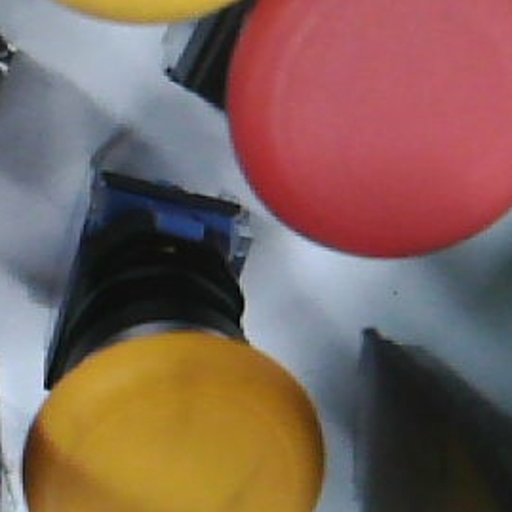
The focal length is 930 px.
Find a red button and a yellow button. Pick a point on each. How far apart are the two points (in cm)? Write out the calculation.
Red button: pixel (404, 73), depth ≈ 9.9 cm
Yellow button: pixel (176, 453), depth ≈ 11.4 cm
Difference across the image ≈ 5.0 cm
Depth difference = 11.4 - 9.9 = 1.5 cm
Straight-line distance = √(difference across the image² + depth difference²) = √(5.0² + 1.5²) = 5.2 cm
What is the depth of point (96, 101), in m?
0.175
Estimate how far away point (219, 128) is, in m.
0.179
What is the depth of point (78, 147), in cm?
17.8
